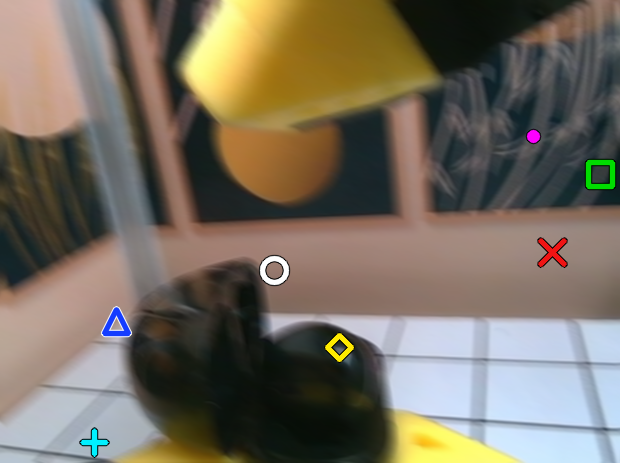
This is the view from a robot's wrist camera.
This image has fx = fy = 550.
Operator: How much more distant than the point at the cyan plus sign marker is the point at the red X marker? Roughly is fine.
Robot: 6 in.
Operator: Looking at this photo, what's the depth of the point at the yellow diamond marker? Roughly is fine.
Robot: 3 in.
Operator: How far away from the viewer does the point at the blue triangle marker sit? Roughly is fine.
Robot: 33 in.
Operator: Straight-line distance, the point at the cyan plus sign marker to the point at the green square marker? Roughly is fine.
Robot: 25 in.
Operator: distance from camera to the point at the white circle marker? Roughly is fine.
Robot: 32 in.
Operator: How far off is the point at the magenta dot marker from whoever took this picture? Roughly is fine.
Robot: 26 in.
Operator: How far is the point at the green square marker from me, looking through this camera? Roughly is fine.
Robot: 25 in.
